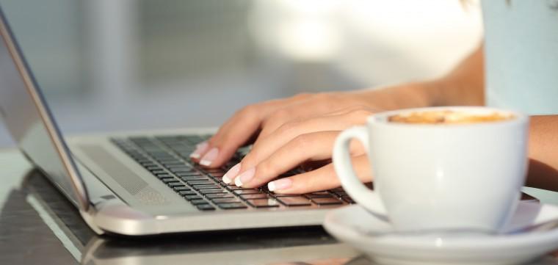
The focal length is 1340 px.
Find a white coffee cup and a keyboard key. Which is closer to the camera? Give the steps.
White coffee cup: at (438, 169), depth ≈ 77.4 cm
Keyboard key: at (294, 201), depth ≈ 90.1 cm
Depths: 77.4 < 90.1
Answer: white coffee cup
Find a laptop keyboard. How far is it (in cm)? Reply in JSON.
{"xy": [211, 179], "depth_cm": 101.3}
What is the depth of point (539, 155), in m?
0.97
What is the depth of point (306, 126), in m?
1.01
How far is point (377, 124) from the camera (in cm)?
79.2
